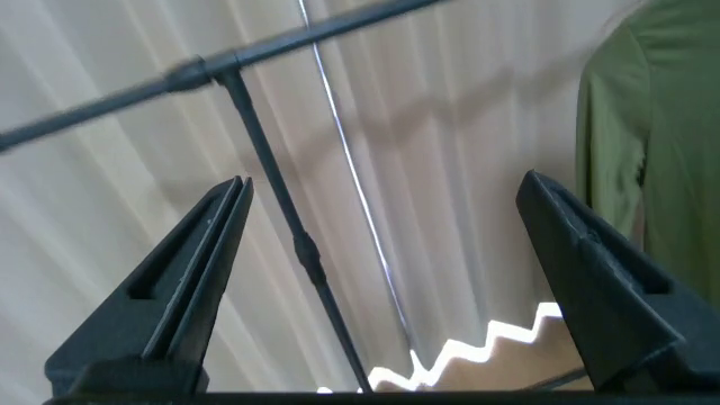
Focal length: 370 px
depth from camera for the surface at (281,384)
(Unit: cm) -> 97.7
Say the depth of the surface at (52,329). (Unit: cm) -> 75.6
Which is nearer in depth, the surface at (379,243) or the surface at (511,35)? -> surface at (511,35)
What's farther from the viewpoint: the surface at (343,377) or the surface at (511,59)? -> surface at (343,377)
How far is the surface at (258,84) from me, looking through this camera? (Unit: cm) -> 59.9
